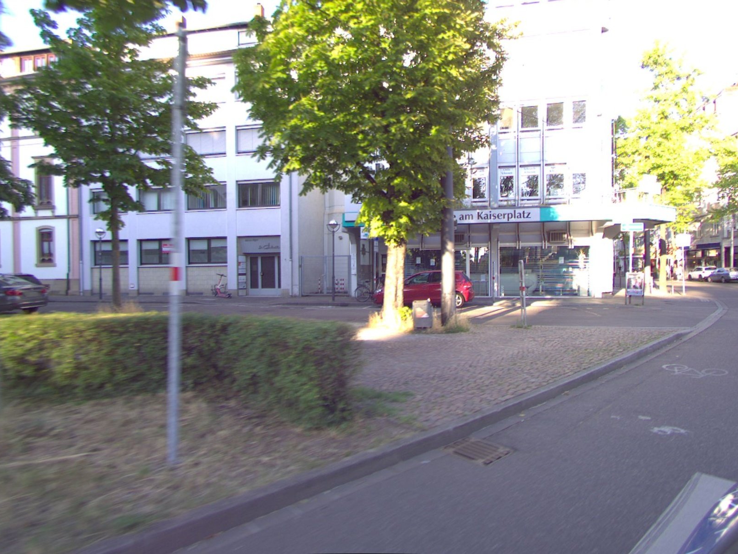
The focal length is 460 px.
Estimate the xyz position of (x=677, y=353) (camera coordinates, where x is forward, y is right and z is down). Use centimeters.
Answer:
(809, 541, 129)

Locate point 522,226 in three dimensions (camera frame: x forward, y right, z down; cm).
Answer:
(2245, 754, -239)

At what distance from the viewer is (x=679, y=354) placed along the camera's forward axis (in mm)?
7917

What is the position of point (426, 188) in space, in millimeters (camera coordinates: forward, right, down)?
(11231, 1418, -2094)

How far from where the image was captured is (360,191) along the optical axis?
12.1m

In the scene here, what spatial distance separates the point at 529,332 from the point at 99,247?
26.1 metres

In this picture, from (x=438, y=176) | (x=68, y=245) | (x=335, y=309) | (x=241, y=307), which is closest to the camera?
(x=438, y=176)

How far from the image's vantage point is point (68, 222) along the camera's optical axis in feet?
88.9

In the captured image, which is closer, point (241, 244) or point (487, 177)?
point (487, 177)

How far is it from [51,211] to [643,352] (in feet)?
102

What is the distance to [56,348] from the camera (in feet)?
15.5

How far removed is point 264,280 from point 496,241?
12.7 metres

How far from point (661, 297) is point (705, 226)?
50.0 m

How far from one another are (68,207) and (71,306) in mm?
9463

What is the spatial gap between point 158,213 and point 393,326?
19.7 metres

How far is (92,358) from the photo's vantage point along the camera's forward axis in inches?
184

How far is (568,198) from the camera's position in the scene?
2183 cm

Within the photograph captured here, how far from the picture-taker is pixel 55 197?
2731cm

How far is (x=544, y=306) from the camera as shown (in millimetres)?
16941

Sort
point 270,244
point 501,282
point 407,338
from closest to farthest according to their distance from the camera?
point 407,338, point 501,282, point 270,244

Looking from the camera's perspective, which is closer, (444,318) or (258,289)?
(444,318)

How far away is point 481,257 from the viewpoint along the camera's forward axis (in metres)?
27.1

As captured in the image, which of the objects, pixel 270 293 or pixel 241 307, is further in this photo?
pixel 270 293
